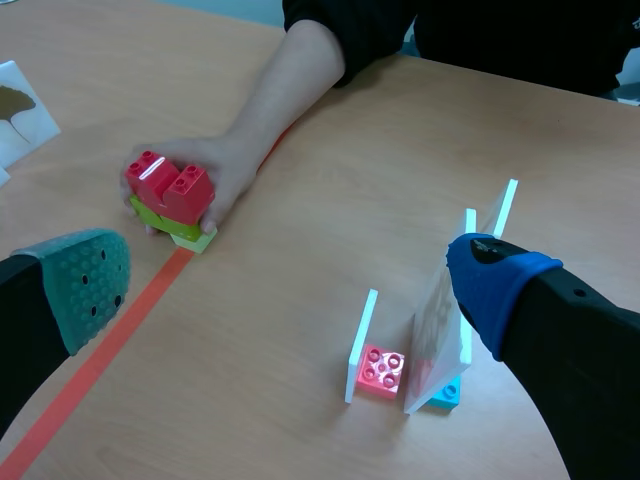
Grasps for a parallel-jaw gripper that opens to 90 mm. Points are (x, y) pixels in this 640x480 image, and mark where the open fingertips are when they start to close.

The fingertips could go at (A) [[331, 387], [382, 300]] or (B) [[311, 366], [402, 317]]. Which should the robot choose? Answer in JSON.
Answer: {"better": "A", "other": "blocked"}

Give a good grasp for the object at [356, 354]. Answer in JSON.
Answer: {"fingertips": [[342, 337], [380, 348]]}

